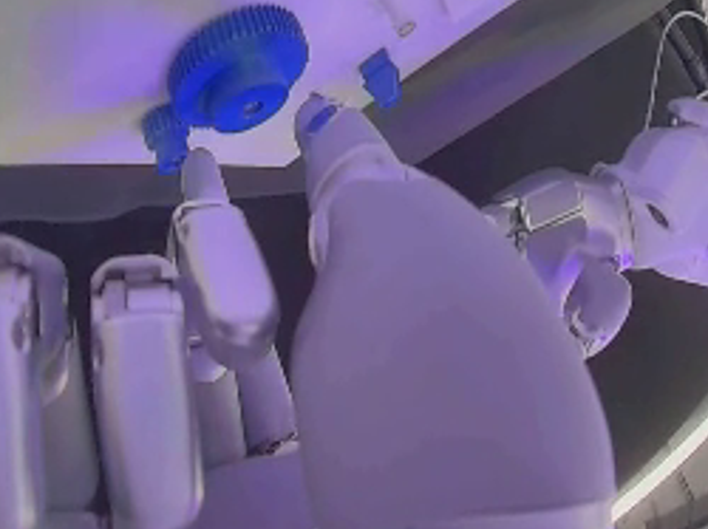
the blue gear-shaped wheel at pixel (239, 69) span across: 57 millimeters
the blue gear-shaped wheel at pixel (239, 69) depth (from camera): 138 millimeters
